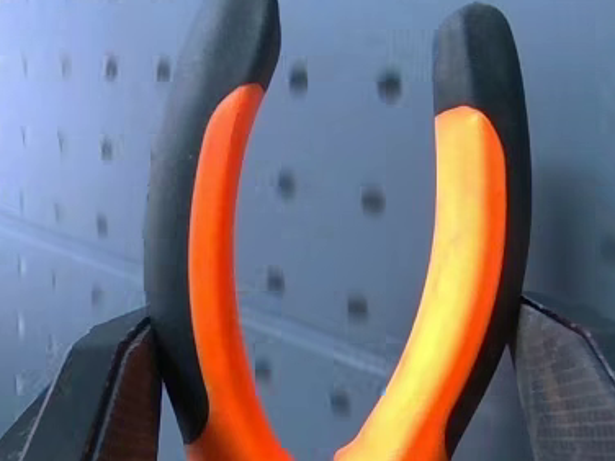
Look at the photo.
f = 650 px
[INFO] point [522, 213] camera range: 9 centimetres.
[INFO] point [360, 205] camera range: 15 centimetres.
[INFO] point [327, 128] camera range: 15 centimetres.
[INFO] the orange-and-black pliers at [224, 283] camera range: 8 centimetres.
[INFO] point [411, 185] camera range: 14 centimetres.
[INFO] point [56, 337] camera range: 22 centimetres.
